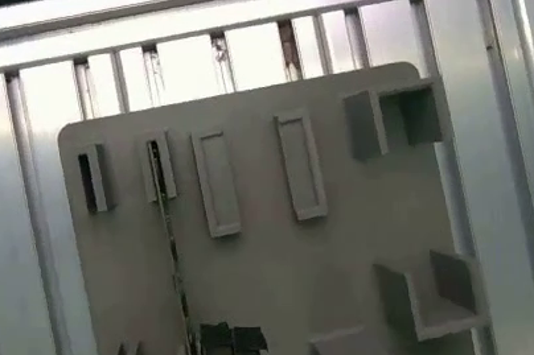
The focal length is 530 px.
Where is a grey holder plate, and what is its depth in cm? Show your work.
Position in the image: (292, 210)
Edges: (89, 302), (449, 234)
Size in the image = sqrt((449 - 89)^2 + (302 - 234)^2) = 366 px
Actual size: about 20.5 cm
Depth = focal length * actual size / size in the image = 530 * 20.5 / 366 = 29.7 cm
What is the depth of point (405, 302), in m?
0.262
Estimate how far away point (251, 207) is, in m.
0.291
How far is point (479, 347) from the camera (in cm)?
30.2
